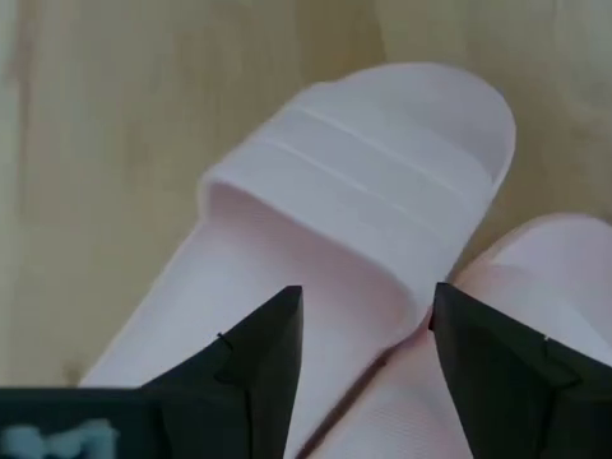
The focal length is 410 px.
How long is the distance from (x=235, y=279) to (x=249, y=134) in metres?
0.085

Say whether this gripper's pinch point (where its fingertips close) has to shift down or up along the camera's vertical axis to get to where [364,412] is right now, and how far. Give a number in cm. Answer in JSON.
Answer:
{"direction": "down", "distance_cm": 4.7}

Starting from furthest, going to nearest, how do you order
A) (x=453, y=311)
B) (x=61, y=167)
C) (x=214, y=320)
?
(x=61, y=167) > (x=214, y=320) > (x=453, y=311)

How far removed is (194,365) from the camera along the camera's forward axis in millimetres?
65

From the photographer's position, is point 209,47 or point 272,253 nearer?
point 272,253

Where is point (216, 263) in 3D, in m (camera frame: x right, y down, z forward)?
(-0.035, 0.013, 0.163)

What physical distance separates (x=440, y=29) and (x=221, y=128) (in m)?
0.138

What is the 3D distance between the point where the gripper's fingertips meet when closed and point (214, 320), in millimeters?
73

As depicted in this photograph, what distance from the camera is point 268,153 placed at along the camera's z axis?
0.156m

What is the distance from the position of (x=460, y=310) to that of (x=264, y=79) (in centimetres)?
17.7

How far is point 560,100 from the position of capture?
0.719 feet

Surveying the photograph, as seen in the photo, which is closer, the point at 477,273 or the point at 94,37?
the point at 477,273

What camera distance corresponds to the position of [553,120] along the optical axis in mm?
215

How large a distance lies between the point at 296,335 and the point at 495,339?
41 mm

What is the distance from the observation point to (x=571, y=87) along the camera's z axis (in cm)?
22.2

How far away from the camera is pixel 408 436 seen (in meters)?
0.144

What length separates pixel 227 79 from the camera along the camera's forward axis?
0.734 feet

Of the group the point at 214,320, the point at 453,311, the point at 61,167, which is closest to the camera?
the point at 453,311

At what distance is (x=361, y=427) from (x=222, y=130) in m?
0.153

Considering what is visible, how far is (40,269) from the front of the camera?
19.2 cm

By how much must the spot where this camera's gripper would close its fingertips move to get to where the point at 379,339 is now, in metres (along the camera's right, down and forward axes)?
(0.012, 0.023, 0.047)

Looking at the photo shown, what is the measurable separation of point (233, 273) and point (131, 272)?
6.0 cm

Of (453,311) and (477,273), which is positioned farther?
(477,273)

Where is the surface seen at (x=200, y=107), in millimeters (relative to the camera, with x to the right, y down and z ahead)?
(-55, -63, 218)

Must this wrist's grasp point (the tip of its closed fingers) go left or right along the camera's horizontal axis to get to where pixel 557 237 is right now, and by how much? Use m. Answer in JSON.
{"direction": "right", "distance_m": 0.088}

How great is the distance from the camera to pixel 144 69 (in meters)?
0.226

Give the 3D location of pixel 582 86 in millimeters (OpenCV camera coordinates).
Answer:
(155, -80, 222)
